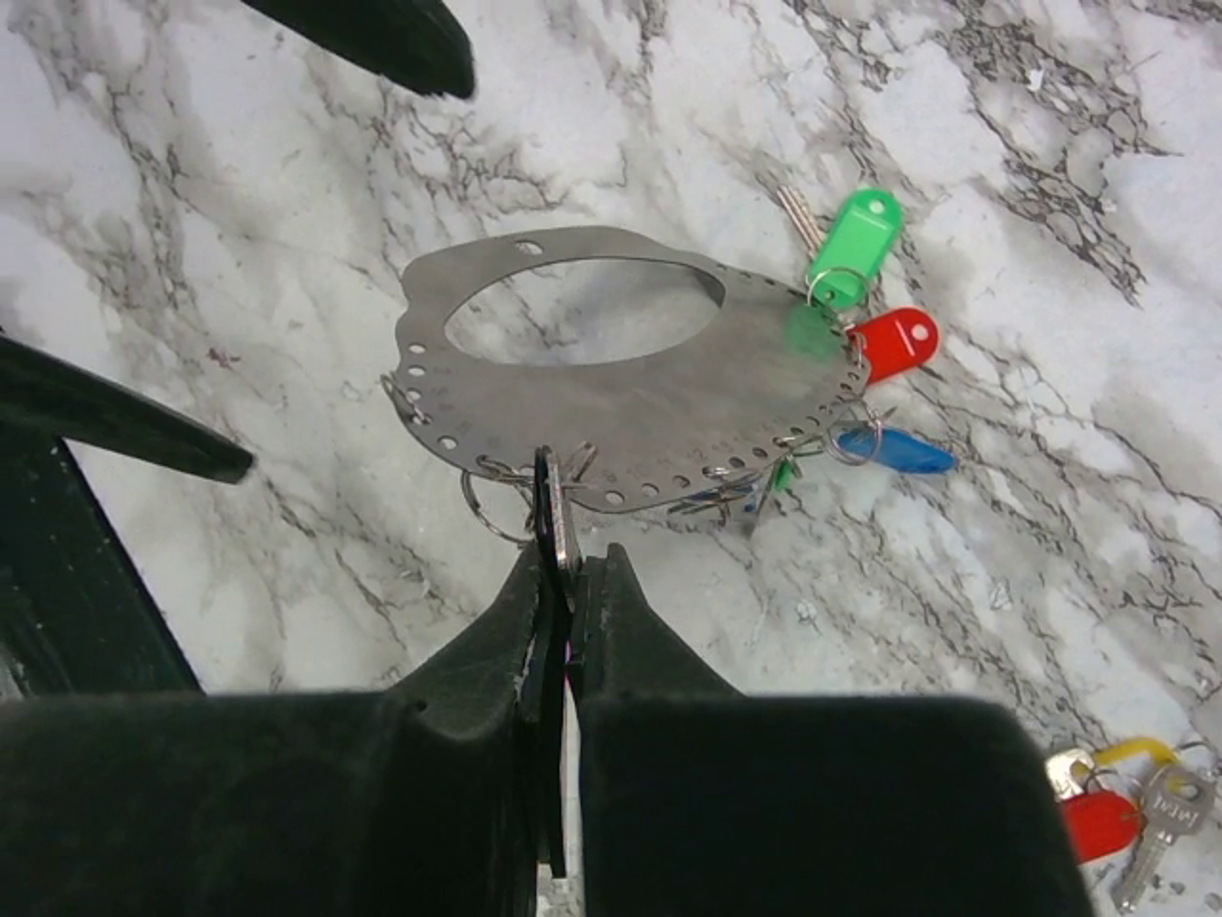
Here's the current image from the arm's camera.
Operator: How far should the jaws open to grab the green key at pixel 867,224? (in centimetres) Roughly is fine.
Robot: 2 cm
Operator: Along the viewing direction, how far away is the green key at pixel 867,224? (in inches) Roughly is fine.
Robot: 11 in
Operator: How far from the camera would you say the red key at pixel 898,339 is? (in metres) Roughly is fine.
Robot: 0.26 m
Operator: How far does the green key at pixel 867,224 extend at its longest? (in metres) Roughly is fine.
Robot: 0.05 m
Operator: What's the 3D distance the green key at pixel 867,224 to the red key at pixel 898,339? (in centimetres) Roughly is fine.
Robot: 4 cm
